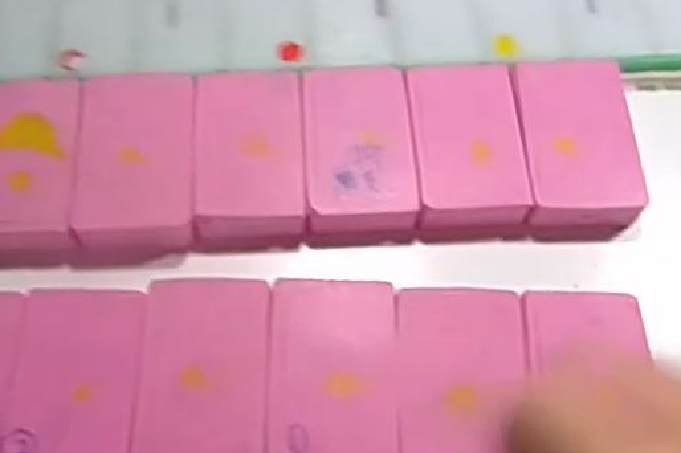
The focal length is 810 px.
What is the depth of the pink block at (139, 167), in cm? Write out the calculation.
Edges: (133, 74), (133, 259)
Real size ≈ 7.4 cm
Size in the image = 259 − 74 = 185 px
Distance = focal length × real size ÷ size in the image = 810 × 7.4 ÷ 185 = 32.4 cm
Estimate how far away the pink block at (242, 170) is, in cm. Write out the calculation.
Edges: (250, 72), (249, 249)
Real size ≈ 7.2 cm
Size in the image = √((250 − 249)² + (249 − 72)²) = 177 px
Distance = focal length × real size ÷ size in the image = 810 × 7.2 ÷ 177 = 32.9 cm
